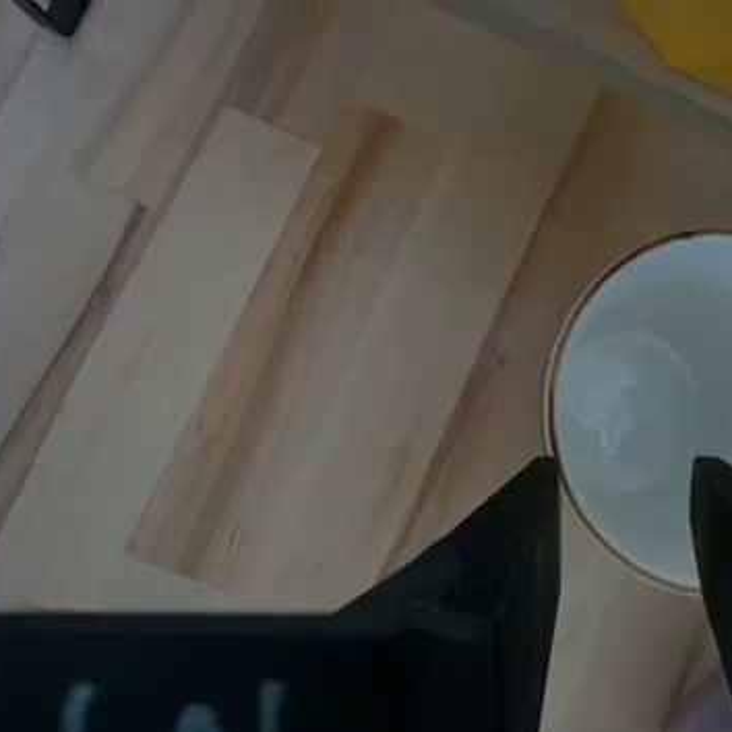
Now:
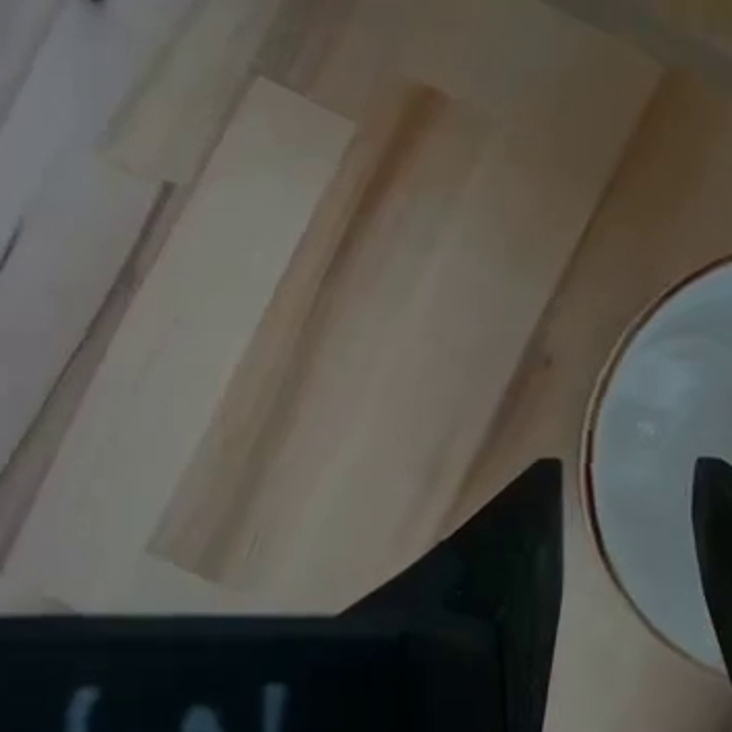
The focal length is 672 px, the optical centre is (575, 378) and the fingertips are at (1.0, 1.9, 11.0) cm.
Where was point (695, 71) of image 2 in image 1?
[620, 92]
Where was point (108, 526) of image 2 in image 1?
[86, 530]
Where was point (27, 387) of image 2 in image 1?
[5, 397]
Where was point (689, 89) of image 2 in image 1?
[620, 109]
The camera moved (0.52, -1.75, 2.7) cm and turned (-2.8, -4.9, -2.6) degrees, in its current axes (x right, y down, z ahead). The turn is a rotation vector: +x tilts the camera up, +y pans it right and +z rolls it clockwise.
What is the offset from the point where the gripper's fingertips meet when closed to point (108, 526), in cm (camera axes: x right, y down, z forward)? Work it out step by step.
Match in image 1: (86, 530)
Lens distortion: small
With the camera's turn undone = (86, 530) rotated by (2.8, 4.9, 2.6) degrees = (168, 469)
Shift in x = 168 - 108 = 60 px
Pixels from centre = 168 - 575 = -407 px
Depth = (focal length × move right - pixels from centre × move ahead) / shift = (672 × 0.52 - (-407) × 2.7) / 60 = (349.44 - (-1098.9)) / 60 = 1448.34 / 60 = 24.1 cm
Right of the camera ≈ -17.0 cm
Down from the camera ≈ 5.4 cm
Offset = (right, down, depth) - fingertips = (-17.0, 5.4, 24.1) - (1.0, 1.9, 11.0) = (-18.0, 3.5, 13.1) cm
Between the fingers? no
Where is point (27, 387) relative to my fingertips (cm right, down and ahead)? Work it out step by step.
Match in image 1: (5, 397)
Lens distortion: small
With the camera's turn undone = (5, 397) rotated by (2.8, 4.9, 2.6) degrees = (97, 341)
Shift in x = 97 - 27 = 70 px
Pixels from centre = 97 - 575 = -478 px
Depth = (focal length × move right - pixels from centre × move ahead) / shift = (672 × 0.52 - (-478) × 2.7) / 70 = (349.44 - (-1290.6)) / 70 = 1640.04 / 70 = 23.4 cm
Right of the camera ≈ -19.4 cm
Down from the camera ≈ 0.3 cm
Offset = (right, down, depth) - fingertips = (-19.4, 0.3, 23.4) - (1.0, 1.9, 11.0) = (-20.4, -1.6, 12.4) cm
Between the fingers? no
